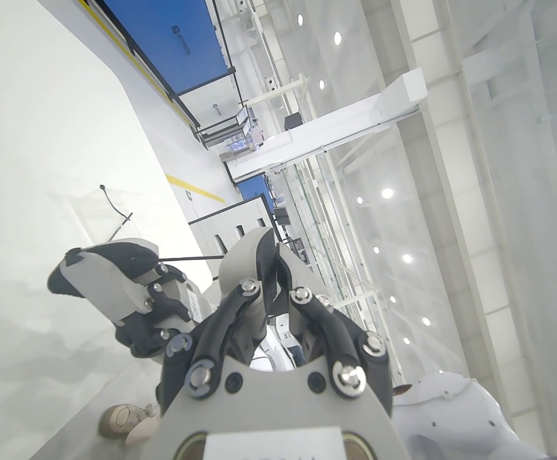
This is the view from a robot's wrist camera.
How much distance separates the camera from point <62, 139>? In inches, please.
Approximately 10.4 inches
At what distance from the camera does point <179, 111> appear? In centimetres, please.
Approximately 262.3 centimetres
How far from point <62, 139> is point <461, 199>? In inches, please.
Approximately 113.4 inches
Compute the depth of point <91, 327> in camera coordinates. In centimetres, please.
Approximately 21.2 centimetres
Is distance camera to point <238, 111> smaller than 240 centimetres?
No
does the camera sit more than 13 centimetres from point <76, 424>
Yes
